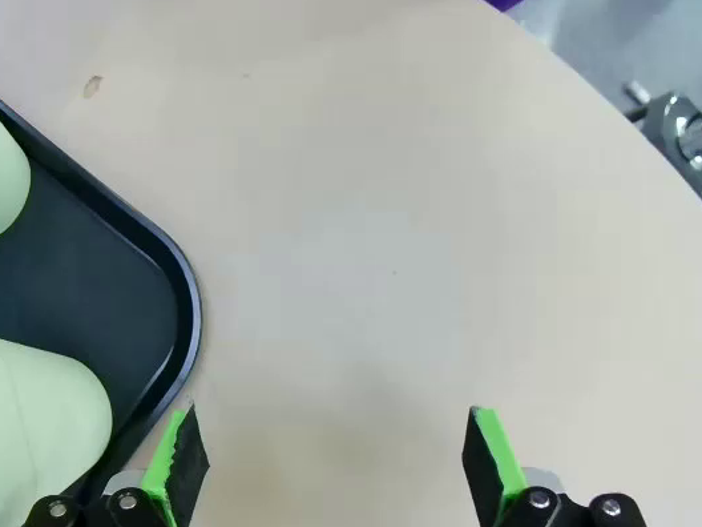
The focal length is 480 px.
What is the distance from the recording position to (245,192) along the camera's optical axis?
0.259 meters

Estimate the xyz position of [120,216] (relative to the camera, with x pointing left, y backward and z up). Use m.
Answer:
(0.121, -0.233, 0.026)

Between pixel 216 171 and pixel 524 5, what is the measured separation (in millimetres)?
1625

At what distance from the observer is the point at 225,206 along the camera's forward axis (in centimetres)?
25.6

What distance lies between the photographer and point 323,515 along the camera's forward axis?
0.759ft

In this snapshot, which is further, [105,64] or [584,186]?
[584,186]

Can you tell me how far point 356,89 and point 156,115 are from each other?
0.122 m

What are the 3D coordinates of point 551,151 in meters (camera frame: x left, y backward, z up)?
(-0.138, -0.307, 0.078)

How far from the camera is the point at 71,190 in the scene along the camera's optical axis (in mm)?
236

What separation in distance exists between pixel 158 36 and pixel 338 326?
8.47 inches

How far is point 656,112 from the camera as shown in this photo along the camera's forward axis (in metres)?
1.041

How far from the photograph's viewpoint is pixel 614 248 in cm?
30.2

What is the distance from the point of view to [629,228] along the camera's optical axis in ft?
1.012

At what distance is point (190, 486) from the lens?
0.369ft

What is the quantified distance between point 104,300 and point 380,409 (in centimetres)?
15.8

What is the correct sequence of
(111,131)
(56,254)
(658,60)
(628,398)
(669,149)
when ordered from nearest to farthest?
1. (56,254)
2. (111,131)
3. (628,398)
4. (669,149)
5. (658,60)

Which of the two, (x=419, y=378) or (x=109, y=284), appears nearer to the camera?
(x=109, y=284)

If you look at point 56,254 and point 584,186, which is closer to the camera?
point 56,254

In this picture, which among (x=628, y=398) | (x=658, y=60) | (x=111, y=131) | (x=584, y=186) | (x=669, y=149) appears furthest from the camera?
(x=658, y=60)

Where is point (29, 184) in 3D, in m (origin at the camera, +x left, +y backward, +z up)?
(0.183, -0.232, 0.048)

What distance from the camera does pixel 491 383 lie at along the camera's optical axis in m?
0.264

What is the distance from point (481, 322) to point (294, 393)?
11.4cm

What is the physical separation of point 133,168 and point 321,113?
11.4 cm
